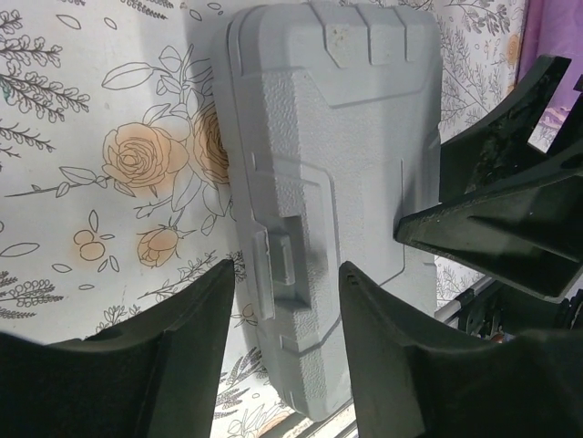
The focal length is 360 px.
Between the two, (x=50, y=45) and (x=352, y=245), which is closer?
(x=50, y=45)

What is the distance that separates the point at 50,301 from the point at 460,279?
0.351m

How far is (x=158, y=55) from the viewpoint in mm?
140

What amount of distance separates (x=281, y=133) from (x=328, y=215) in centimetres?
4.0

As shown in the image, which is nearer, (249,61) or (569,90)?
(249,61)

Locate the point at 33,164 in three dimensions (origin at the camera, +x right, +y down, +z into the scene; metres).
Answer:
(-0.091, -0.021, 0.122)

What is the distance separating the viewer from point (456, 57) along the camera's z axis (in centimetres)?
27.6

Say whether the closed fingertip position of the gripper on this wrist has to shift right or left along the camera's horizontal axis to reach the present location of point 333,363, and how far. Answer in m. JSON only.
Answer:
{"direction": "right", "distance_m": 0.023}

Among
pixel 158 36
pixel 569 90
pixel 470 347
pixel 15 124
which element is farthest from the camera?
pixel 569 90

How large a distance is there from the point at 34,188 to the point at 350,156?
0.394ft

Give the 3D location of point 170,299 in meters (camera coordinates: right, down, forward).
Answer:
(-0.035, 0.021, 0.099)

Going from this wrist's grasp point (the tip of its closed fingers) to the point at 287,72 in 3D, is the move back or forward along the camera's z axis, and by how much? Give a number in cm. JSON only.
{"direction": "back", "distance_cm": 2.7}

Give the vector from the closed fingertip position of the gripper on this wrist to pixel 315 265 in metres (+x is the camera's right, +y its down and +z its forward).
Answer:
(0.013, -0.001, 0.002)

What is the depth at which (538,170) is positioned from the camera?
15.3 centimetres

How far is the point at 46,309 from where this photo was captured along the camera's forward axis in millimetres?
133

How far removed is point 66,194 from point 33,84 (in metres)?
0.038

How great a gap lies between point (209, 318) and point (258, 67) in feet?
0.272

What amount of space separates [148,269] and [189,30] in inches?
4.04

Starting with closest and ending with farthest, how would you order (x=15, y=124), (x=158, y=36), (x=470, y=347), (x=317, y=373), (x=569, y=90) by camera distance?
(x=470, y=347)
(x=15, y=124)
(x=158, y=36)
(x=317, y=373)
(x=569, y=90)

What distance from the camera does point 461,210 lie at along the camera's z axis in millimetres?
169

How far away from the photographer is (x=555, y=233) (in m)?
0.165

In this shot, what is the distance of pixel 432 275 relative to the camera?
221mm

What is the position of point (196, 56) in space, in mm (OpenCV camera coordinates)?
(-41, -71, 150)

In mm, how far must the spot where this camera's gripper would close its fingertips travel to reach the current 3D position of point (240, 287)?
47

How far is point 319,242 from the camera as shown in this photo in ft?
0.489

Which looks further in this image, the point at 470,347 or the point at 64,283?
the point at 64,283

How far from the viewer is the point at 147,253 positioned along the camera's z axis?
0.153 m
